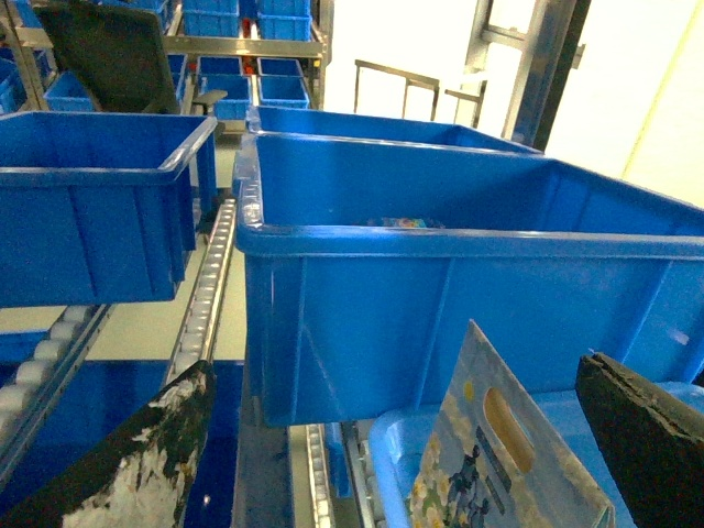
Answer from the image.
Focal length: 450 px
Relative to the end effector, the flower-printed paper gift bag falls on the right.
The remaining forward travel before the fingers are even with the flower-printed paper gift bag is 6.7 cm.
